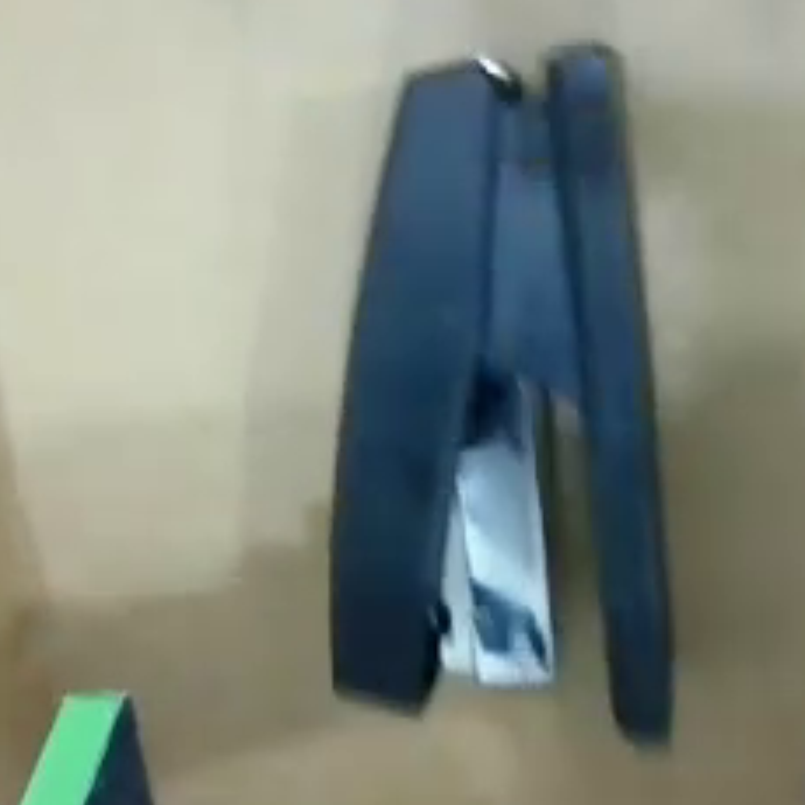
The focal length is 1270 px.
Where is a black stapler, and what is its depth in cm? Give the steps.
Location: (502, 292)
Endpoints: (344, 393), (652, 393)
Size in the image = 652 − 344 = 308 px
Physical size ≈ 5.0 cm
Depth = focal length × physical size / size in the image = 1270 × 5.0 / 308 = 20.6 cm
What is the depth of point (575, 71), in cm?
19.3
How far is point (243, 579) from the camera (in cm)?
24.6
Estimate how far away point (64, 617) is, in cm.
25.2
